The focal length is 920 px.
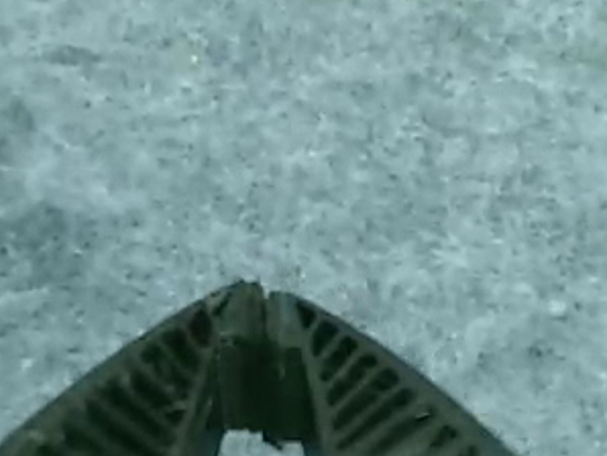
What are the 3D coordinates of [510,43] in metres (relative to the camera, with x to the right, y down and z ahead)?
(0.036, -0.032, 0.156)

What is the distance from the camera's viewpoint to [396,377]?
0.107m

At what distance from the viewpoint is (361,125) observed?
0.491 ft

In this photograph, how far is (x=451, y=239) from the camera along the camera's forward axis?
0.494 feet

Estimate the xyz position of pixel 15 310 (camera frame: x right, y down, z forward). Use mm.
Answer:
(-42, 12, 137)

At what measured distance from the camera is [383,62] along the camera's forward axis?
0.497ft

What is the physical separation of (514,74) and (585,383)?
0.053 meters

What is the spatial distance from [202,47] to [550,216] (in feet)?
0.211

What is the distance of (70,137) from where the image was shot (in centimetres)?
14.1

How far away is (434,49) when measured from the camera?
153 millimetres

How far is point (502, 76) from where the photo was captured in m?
0.155

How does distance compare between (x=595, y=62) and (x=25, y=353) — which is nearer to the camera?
(x=25, y=353)

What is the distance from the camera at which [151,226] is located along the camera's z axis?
142 mm

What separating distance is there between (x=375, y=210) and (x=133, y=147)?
0.131ft

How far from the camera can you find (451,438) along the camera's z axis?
97 mm

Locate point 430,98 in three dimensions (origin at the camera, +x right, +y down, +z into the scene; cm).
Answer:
(2.1, -2.2, 15.2)

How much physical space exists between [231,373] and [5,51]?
0.064m

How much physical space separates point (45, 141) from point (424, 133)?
60 mm
